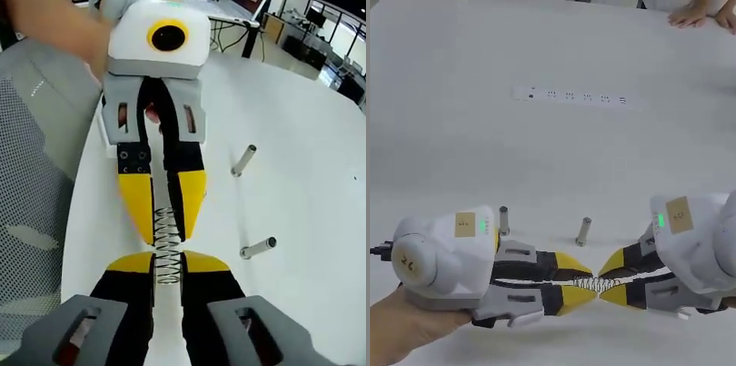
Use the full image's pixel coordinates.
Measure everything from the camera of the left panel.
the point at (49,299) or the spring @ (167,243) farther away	the point at (49,299)
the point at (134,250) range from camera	19.5cm
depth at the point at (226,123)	32.6cm
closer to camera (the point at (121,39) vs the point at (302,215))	the point at (121,39)
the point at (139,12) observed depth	7.7cm
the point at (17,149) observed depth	15.7cm
